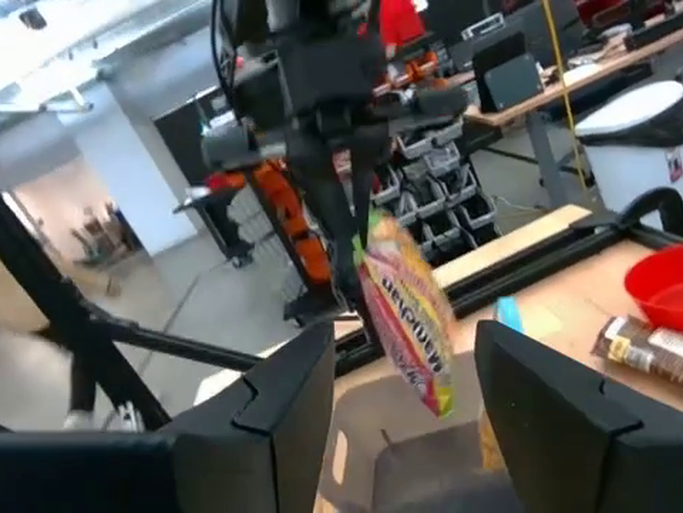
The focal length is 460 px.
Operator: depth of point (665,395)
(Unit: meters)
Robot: 0.39 metres
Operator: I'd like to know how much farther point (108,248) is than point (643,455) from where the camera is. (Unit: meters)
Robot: 5.00 metres
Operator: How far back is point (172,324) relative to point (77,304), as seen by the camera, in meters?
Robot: 3.37 metres
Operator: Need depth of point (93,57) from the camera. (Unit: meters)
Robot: 4.49 metres
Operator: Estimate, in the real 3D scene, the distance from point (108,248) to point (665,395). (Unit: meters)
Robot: 5.44 metres
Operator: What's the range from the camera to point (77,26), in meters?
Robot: 3.95 metres
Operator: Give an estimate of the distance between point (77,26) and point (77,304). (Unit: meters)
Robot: 4.34 metres
